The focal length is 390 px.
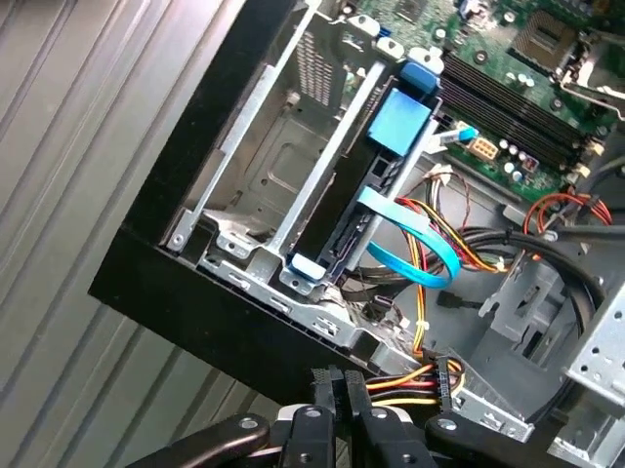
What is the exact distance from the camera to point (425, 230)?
177 mm

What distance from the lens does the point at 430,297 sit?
34.8 centimetres

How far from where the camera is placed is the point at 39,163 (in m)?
0.35

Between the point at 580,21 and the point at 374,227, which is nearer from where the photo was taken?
the point at 374,227

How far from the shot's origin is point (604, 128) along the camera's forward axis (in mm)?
320

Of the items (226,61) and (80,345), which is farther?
(80,345)

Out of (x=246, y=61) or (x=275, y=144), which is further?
(x=275, y=144)

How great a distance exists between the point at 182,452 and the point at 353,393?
64mm

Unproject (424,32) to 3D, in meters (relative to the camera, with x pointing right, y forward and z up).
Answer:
(0.094, 0.321, 0.173)

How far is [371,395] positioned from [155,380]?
0.27 m

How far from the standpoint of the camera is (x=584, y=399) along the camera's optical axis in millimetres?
206

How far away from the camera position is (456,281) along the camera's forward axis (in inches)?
13.62

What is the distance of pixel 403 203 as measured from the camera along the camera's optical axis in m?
0.29

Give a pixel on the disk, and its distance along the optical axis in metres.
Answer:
(401,125), 0.185 metres

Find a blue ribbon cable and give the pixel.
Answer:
[433, 240]

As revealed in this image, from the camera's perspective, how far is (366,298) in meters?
0.28

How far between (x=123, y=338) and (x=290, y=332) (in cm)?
25.3

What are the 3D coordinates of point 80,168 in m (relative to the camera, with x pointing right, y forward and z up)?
(-0.212, 0.350, 0.065)

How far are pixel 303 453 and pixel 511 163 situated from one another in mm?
304
